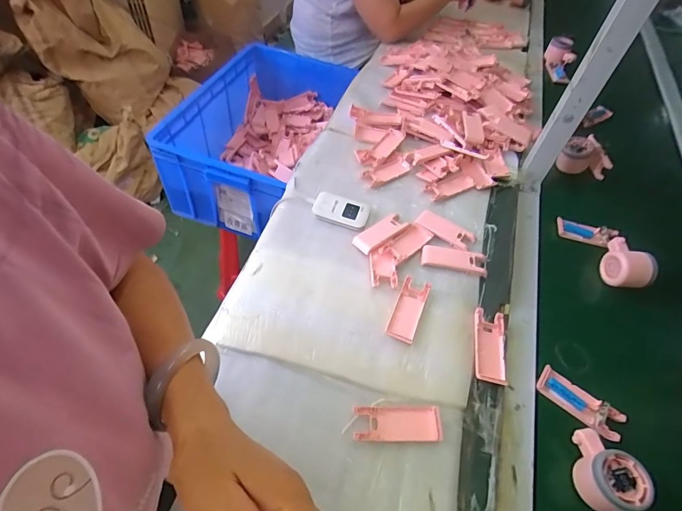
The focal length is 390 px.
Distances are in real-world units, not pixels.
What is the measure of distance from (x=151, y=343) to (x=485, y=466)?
403 mm

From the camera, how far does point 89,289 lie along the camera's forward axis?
0.235 m

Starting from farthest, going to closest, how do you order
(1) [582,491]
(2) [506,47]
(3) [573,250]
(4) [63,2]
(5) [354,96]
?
1. (4) [63,2]
2. (2) [506,47]
3. (5) [354,96]
4. (3) [573,250]
5. (1) [582,491]

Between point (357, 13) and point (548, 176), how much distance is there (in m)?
0.710

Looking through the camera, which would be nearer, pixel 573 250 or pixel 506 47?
pixel 573 250

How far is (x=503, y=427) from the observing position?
505 mm

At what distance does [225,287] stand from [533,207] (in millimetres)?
1012

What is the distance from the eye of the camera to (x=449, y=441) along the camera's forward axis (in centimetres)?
48.0

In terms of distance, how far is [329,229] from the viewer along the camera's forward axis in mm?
673

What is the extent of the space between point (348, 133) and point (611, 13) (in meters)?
0.463

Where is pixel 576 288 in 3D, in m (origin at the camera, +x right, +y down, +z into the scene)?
(0.415, 0.058, 0.718)

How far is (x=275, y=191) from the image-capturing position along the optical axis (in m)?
0.821

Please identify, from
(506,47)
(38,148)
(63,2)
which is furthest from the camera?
(63,2)

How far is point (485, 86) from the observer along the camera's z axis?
873 millimetres

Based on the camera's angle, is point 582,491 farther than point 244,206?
No

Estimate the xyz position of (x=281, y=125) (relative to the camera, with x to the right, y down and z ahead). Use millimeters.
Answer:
(-184, -401, 1193)

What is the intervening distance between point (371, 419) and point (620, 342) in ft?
1.576

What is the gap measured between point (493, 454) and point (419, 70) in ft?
2.753

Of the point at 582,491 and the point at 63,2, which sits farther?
the point at 63,2

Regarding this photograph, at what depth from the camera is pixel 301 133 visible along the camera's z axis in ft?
3.775

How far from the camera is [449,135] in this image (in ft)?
2.658

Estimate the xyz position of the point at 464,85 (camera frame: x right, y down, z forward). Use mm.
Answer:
(274, -378, 879)

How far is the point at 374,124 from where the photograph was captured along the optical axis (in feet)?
2.761
